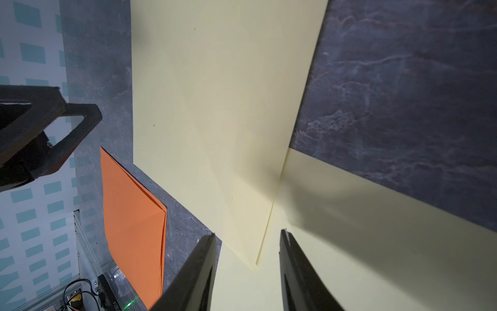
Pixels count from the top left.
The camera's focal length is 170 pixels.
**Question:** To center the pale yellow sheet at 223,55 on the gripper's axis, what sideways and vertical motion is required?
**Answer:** 0.6 inches left; 3.5 inches up

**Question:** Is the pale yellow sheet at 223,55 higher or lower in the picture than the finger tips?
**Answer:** higher

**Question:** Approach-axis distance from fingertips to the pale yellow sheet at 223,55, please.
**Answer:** around 2.7 inches

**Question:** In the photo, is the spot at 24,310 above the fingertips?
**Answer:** no

